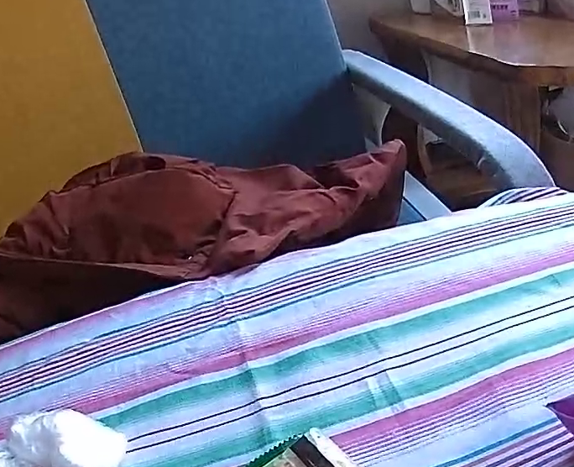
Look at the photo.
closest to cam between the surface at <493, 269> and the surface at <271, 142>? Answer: Going with the surface at <493, 269>.
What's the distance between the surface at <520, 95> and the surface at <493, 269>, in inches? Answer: My estimate is 20.8 inches.
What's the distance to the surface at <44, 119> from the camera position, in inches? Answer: It's 30.7 inches away.
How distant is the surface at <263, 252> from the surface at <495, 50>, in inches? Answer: Roughly 25.2 inches.
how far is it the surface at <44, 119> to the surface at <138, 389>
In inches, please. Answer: I'd say 25.0 inches.
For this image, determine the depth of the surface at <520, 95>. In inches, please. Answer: 29.7 inches, roughly.
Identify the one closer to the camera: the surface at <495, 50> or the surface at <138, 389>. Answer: Should be the surface at <138, 389>.
